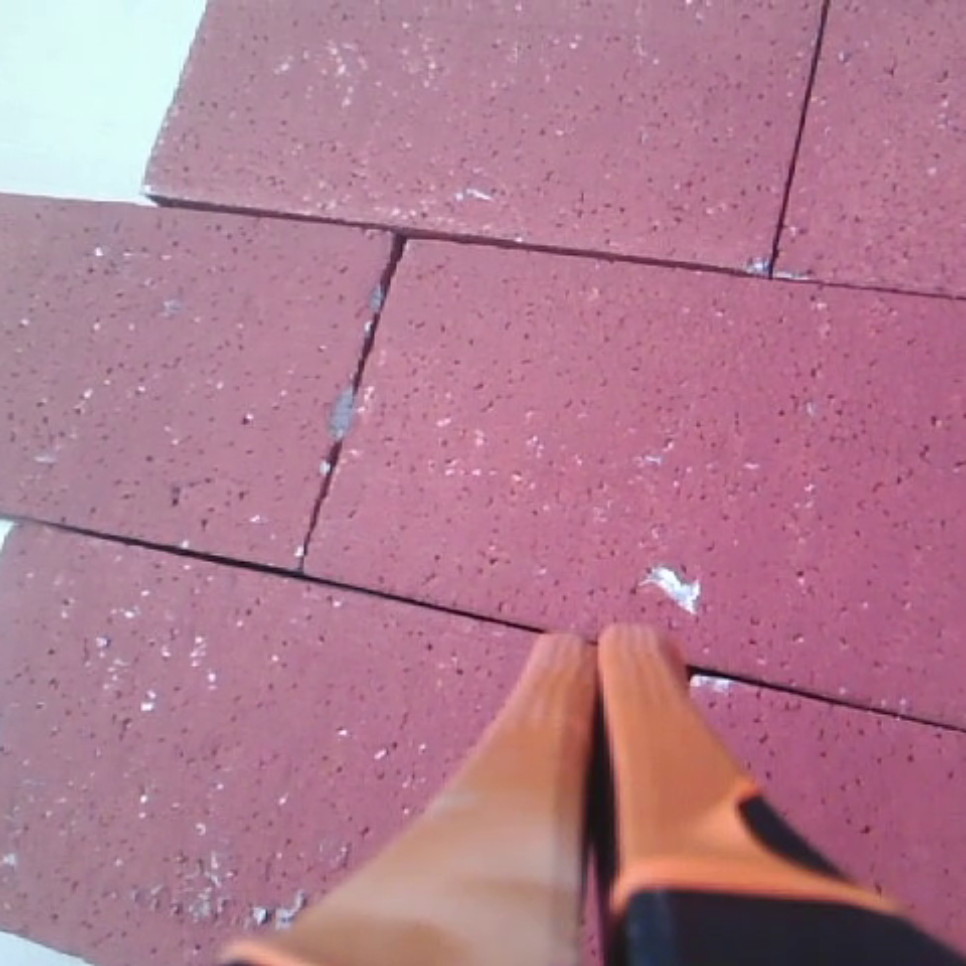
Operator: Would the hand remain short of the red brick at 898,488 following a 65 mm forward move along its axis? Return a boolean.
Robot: True
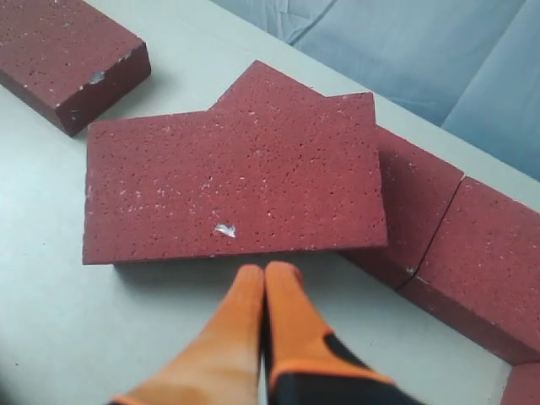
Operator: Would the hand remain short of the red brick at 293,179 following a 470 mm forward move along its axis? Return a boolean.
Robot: False
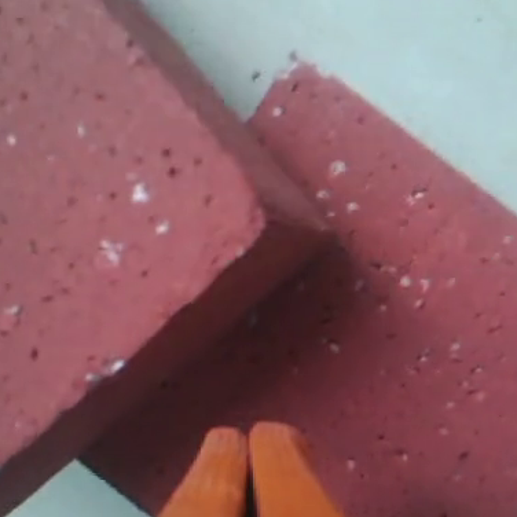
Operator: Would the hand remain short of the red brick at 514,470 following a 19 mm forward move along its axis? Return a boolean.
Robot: True
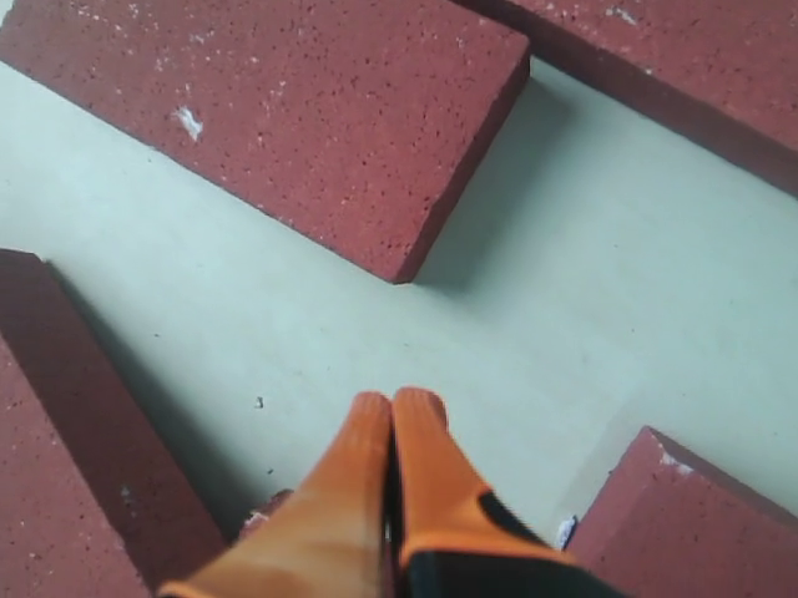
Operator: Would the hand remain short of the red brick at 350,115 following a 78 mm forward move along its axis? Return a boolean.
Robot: True
